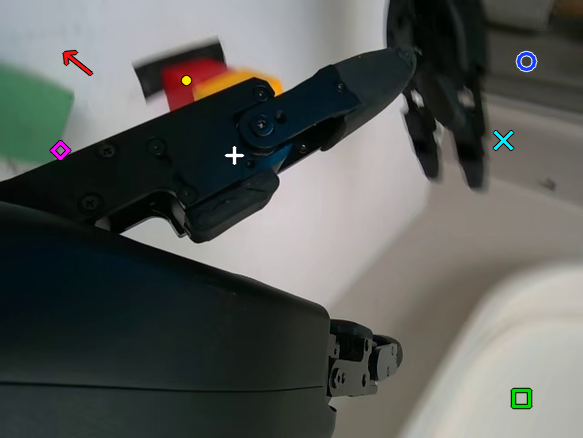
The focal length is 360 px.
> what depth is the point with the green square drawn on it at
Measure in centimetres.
64.1 cm
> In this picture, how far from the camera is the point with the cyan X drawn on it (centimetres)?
170.8 cm
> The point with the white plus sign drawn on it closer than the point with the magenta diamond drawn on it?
yes
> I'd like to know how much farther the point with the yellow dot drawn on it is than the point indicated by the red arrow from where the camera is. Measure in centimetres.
4.1 cm
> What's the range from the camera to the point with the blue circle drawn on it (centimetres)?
174.5 cm
